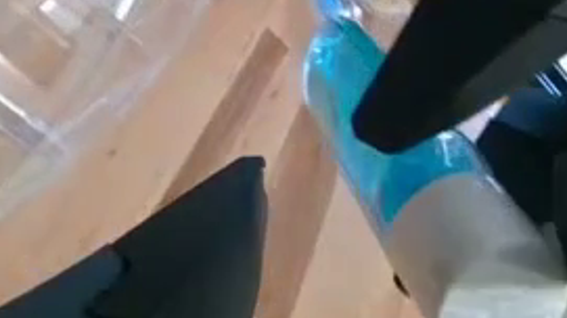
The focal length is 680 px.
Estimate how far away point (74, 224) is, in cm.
27.0
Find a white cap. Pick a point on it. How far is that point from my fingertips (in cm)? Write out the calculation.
Where the fingertips would meet: at (423, 177), depth ≈ 10.9 cm
White cap: at (480, 270), depth ≈ 9.5 cm
Ahead = object depth - fingertip depth = 9.5 - 10.9 = -1.4 cm
Right of the fingertips ≈ 0.7 cm
Down from the fingertips ≈ 1.1 cm
Distance = sqrt(ahead^2 + right^2 + down^2) = sqrt((-1.4)^2 + 0.7^2 + 1.1^2) = 1.9 cm
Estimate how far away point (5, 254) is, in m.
0.245
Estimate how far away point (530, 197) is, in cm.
14.3
